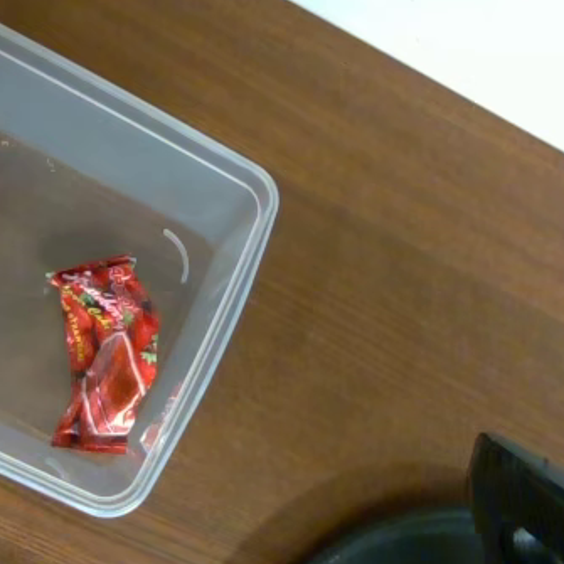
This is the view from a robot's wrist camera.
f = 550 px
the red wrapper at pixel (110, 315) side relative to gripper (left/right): left
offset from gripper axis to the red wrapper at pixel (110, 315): 57 mm to the left / 92 mm down
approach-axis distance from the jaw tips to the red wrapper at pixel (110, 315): 207 mm
